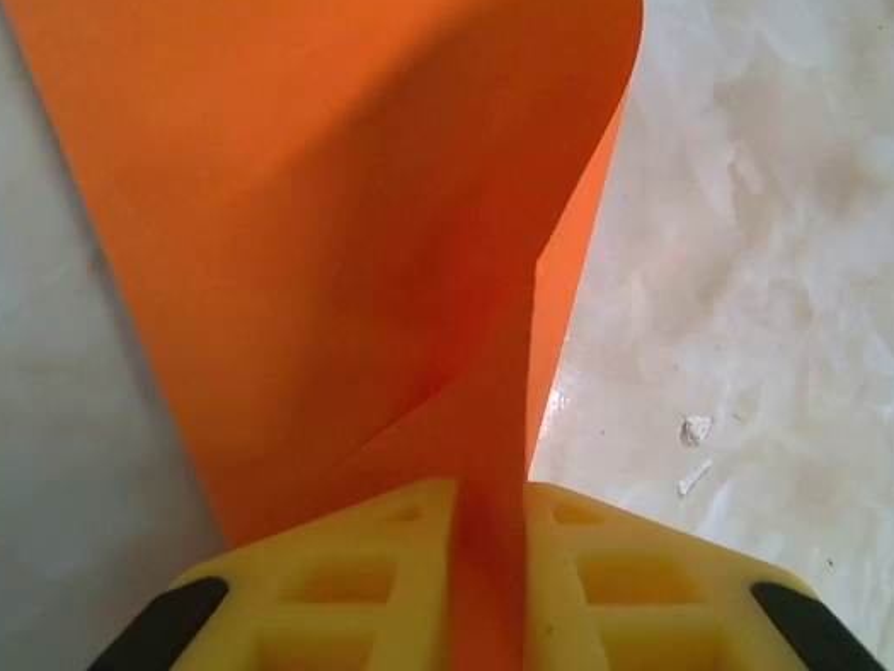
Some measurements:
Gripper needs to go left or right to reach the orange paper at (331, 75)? left
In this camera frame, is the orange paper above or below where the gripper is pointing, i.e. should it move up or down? up
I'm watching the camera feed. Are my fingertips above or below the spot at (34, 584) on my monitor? above
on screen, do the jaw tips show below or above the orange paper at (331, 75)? below
